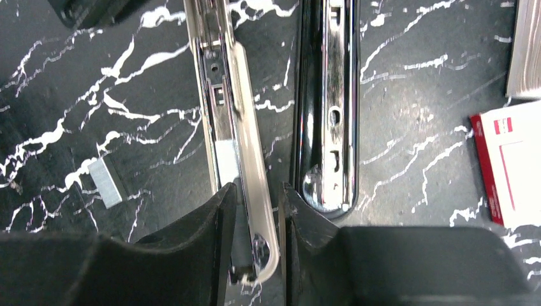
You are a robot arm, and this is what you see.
> my fingertips and the white-and-red staple box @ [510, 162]: how far apart?
Approx. 5.8 in.
